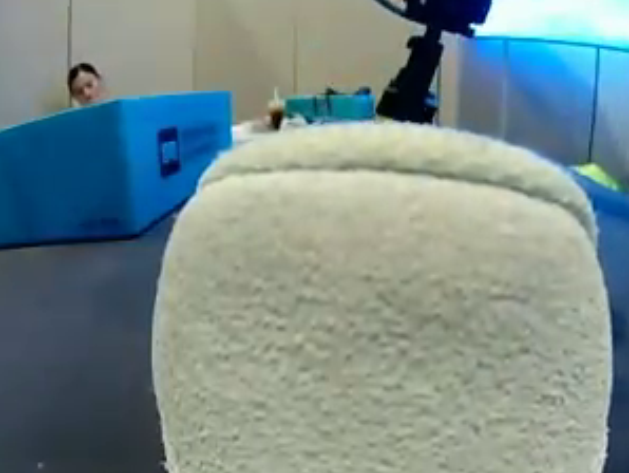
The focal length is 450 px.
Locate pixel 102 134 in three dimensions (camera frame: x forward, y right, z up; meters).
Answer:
(0.402, -0.212, 0.106)

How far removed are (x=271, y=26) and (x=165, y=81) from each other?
2.314ft

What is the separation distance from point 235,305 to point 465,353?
0.024 meters

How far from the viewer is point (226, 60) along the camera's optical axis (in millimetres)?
2531

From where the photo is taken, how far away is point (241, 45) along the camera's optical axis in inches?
97.56

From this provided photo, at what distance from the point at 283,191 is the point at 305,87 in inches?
99.47

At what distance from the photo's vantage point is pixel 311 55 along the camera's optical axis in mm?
2366

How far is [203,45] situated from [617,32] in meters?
2.239

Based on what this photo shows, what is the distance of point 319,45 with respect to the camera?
7.652 feet

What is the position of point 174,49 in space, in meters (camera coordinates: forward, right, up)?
(2.509, -0.893, 1.165)

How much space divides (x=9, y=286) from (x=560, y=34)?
200.6cm

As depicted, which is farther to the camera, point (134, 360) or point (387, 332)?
point (134, 360)

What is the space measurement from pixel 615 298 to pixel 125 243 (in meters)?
0.436

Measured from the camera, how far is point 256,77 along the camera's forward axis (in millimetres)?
2501

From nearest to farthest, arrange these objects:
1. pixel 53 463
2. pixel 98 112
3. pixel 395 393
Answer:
pixel 395 393
pixel 53 463
pixel 98 112

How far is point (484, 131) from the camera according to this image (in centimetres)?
213.3

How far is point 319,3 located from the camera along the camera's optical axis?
2.262m

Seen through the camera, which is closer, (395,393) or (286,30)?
(395,393)

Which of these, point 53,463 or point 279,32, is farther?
point 279,32

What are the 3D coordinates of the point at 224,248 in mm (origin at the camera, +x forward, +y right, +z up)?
(47, -10, -1)

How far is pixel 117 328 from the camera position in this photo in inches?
10.26

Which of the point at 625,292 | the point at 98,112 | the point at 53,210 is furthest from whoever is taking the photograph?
the point at 53,210

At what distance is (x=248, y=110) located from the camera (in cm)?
257.3
